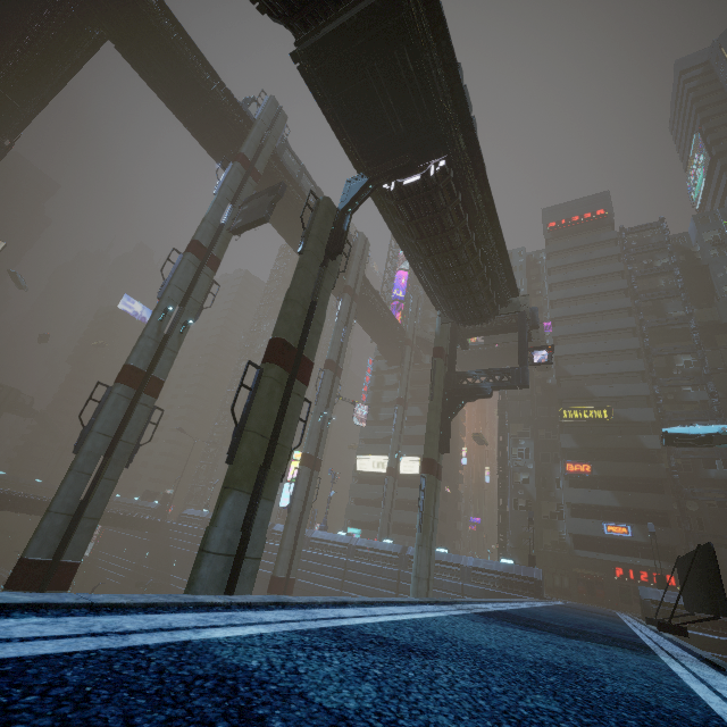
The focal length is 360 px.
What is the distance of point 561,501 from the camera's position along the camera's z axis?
41.5 m

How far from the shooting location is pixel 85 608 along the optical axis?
240cm

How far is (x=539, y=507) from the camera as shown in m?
42.3

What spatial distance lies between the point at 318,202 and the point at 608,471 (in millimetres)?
39768

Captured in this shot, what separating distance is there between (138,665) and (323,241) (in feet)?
53.5

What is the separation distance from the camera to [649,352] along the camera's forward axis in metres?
43.2

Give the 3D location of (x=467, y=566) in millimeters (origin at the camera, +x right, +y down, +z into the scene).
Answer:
(9302, 18146, 32531)

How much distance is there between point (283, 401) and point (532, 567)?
28.9 metres

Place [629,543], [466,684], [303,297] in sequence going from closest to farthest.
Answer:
[466,684] < [303,297] < [629,543]

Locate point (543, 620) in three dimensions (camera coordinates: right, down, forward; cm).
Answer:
(394, 563, 795)

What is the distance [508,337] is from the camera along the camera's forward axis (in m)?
38.5

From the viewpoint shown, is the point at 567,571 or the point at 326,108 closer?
the point at 326,108

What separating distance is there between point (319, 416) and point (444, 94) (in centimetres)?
2428

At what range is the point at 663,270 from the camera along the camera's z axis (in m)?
46.4

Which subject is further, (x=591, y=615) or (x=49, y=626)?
(x=591, y=615)

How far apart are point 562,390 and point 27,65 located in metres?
58.5

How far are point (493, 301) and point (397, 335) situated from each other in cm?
2946

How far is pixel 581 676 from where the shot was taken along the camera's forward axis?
318 centimetres

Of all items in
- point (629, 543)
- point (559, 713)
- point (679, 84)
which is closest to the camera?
point (559, 713)

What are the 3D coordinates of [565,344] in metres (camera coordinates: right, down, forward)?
(26.24, -2.44, 47.31)

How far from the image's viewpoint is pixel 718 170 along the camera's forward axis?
2135 inches

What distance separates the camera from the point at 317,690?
5.77 ft

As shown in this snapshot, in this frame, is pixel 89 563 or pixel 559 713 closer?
pixel 559 713
